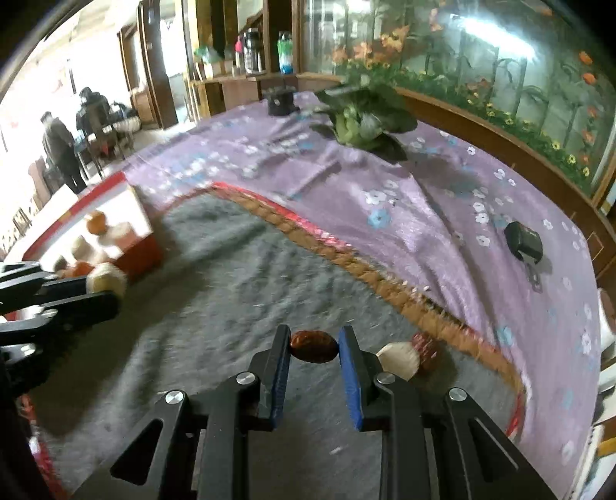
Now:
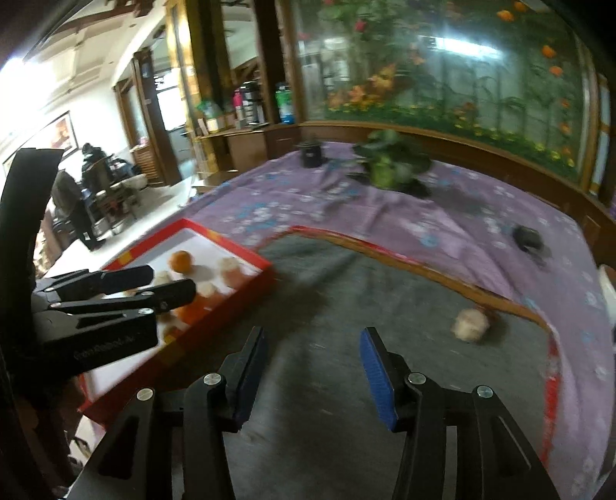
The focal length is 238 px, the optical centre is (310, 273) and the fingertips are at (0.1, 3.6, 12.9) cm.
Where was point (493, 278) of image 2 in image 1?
[458, 288]
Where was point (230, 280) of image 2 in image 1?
[120, 247]
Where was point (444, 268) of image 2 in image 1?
[383, 261]
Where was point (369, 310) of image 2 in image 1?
[249, 307]
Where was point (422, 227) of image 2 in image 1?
[376, 198]
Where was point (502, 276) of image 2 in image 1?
[472, 288]
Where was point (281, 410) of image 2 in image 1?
[127, 410]
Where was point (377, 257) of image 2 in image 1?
[289, 232]
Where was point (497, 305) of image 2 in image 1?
[449, 336]
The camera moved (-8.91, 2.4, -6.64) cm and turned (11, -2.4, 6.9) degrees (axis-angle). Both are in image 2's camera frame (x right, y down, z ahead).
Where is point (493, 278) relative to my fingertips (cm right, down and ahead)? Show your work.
Same point in image 1: (458, 288)
Lens distortion: large, but it has little effect on this depth
With the camera's turn undone = (458, 288) rotated by (-11, 2.4, -6.9) degrees = (480, 316)
Parallax in y = 316 − 278 = 38 px
Pixels from centre = 316 − 273 = 43 px
Depth = (focal length × move down − pixels from centre × move ahead) / parallax = (238 × 2.4 − 43 × (-6.64)) / 38 = (571.2 − (-285.52)) / 38 = 856.72 / 38 = 22.5 cm
Right of the camera ≈ 22.2 cm
Down from the camera ≈ 0.6 cm
Offset = (right, down, depth) − fingertips = (22.2, 0.6, 22.5) − (0.1, 3.6, 12.9) = (22.1, -3.0, 9.6) cm
If I closed now, would that point be between the fingertips? no
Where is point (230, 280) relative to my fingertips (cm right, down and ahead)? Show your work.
Same point in image 1: (120, 247)
Lens distortion: too large to triangulate
Depth ≈ 24.9 cm
Right of the camera ≈ -8.7 cm
Down from the camera ≈ 0.8 cm
Offset = (right, down, depth) − fingertips = (-8.7, 0.8, 24.9) − (0.1, 3.6, 12.9) = (-8.8, -2.8, 12.0) cm
If I closed now, would that point be between the fingertips? no
